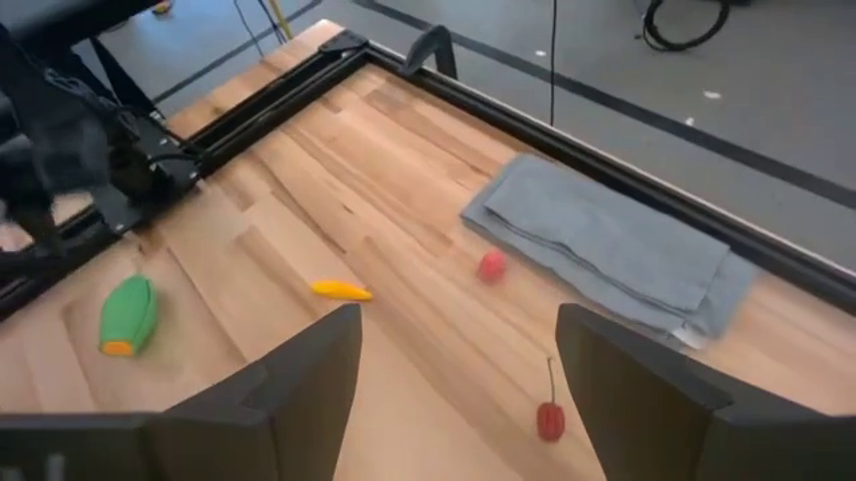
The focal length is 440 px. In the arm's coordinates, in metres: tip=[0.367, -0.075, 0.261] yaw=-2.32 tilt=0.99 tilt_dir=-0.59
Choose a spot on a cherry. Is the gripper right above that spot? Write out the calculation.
Cherry: at (549, 421)
Where the gripper would land: (523, 470)
Error right in the picture: about 0.024 m
Error up in the picture: about 0.033 m
Picture right, in the arm's axes = (cos(yaw), sin(yaw)) = (cos(-2.32), sin(-2.32)) = (-0.681, -0.732)
Picture up, in the arm's axes = (-sin(yaw), cos(yaw)) = (0.732, -0.681)
Move = error right * picture right + error up * picture up = 0.024 * (-0.681, -0.732) + 0.033 * (0.732, -0.681) = (0.008, -0.040) m
New position = tip + move = (0.367, -0.075) + (0.008, -0.040) = (0.375, -0.115) m
Distance to move = sqrt(0.008^2 + (-0.040)^2) = 0.041 m
Lined up (within 0.02 m)? 0.041 >= 0.02, so no
